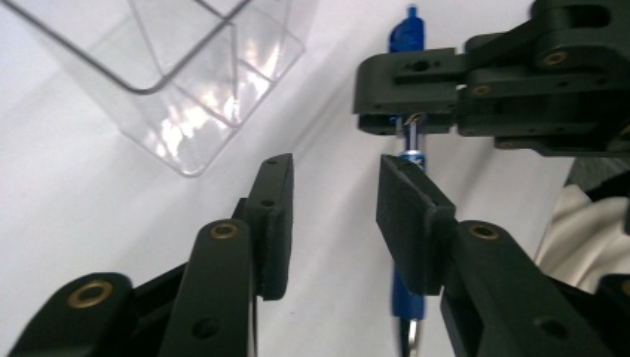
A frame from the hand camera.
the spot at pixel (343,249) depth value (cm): 20.1
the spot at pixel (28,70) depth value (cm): 19.0
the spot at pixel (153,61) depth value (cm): 20.8
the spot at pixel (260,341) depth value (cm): 17.7
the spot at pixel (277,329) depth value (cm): 18.1
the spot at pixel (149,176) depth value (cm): 18.9
